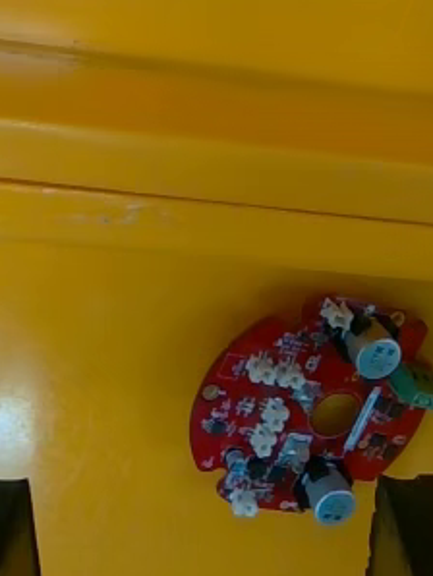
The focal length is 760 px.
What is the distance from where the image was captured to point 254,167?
0.599ft

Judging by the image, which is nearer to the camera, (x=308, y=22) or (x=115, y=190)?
(x=115, y=190)

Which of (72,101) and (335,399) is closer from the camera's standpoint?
(72,101)

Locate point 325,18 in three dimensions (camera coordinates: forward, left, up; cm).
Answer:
(22.8, -3.4, 8.4)

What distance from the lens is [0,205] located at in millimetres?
181

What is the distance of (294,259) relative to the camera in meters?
0.20

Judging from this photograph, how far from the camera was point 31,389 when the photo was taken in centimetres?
27.9

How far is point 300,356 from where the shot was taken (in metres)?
0.27

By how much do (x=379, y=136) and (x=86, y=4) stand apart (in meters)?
0.10

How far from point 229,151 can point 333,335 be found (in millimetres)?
106

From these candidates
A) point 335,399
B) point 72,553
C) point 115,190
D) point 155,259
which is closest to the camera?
point 115,190

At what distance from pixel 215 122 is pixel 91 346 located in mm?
110

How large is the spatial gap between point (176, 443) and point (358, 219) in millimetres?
138

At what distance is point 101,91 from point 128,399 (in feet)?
0.41

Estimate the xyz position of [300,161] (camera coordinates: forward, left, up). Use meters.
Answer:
(0.183, -0.020, 0.031)

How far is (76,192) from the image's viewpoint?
0.595 ft

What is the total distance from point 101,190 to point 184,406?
0.414ft

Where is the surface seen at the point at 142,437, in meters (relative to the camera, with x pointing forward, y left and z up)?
(0.294, 0.027, -0.054)

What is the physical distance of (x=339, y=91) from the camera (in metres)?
0.24

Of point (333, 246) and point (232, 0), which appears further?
point (232, 0)

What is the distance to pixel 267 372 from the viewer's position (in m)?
0.27

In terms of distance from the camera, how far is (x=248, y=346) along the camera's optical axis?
0.865ft

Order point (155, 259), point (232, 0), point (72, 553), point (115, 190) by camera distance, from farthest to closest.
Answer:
point (72, 553), point (155, 259), point (232, 0), point (115, 190)
